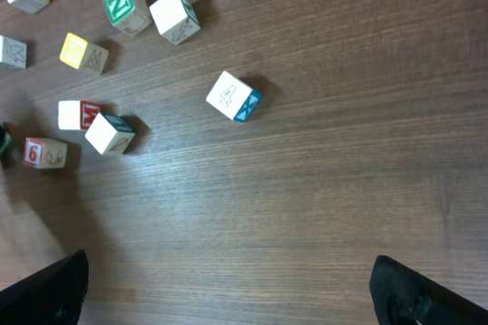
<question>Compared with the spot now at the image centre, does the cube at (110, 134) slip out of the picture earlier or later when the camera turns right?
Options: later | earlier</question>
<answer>earlier</answer>
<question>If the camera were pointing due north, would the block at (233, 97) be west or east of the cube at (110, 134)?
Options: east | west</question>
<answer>east</answer>
